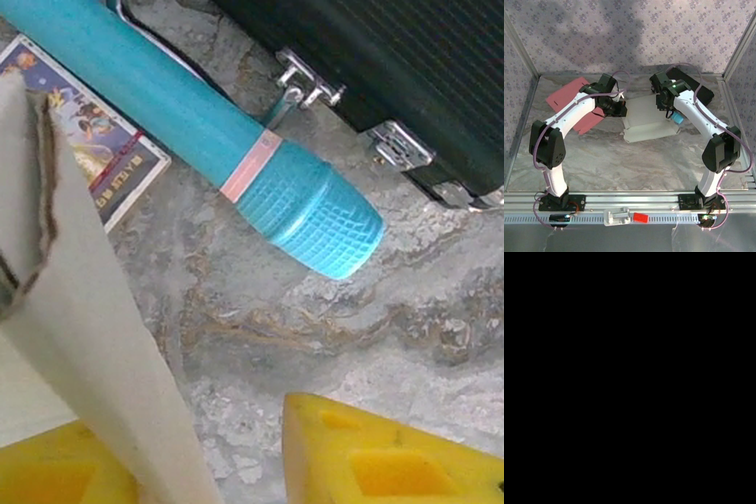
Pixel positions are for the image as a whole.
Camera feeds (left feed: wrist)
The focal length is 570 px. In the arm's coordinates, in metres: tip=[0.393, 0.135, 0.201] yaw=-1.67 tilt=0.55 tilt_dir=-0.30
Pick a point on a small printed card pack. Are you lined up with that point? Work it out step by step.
Small printed card pack: pixel (92, 144)
Spot straight below the gripper: (175, 321)
Offset right in the image ≈ -0.037 m
Offset up in the image ≈ 0.081 m
Image right, in the arm's axes = (cos(yaw), sin(yaw)) = (cos(-1.67), sin(-1.67)) = (-0.099, -0.995)
Image up, in the arm's axes = (-sin(yaw), cos(yaw)) = (0.995, -0.099)
Move = offset right × image right + offset up × image up = -0.037 × (-0.099, -0.995) + 0.081 × (0.995, -0.099) = (0.084, 0.029) m
Target = tip + move = (0.393, 0.135) + (0.084, 0.029) = (0.477, 0.164) m
Length of the move = √(0.084² + 0.029²) = 0.089 m
Lined up (within 0.02 m)? 0.089 ≥ 0.02, so no
